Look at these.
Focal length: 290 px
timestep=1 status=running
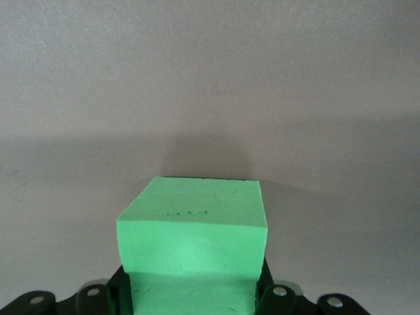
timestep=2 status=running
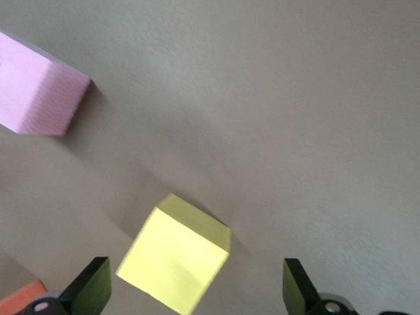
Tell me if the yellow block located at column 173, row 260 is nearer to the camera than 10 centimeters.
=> no
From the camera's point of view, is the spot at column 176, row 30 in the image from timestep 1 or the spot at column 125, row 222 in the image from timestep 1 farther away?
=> the spot at column 176, row 30 in the image from timestep 1
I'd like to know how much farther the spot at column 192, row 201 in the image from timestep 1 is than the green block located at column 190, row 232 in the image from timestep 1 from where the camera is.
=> ~2.0 centimeters
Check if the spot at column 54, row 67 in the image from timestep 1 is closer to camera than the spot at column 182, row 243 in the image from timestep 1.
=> no
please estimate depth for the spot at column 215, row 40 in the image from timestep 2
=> ~26.0 centimeters
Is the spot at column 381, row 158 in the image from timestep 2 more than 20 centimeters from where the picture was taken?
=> yes
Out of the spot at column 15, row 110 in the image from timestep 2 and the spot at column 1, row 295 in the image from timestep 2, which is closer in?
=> the spot at column 15, row 110 in the image from timestep 2
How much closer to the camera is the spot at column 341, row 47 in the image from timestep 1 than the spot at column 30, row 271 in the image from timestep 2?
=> 13.5 centimeters
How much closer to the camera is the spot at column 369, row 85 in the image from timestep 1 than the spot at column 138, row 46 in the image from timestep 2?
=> 11.0 centimeters
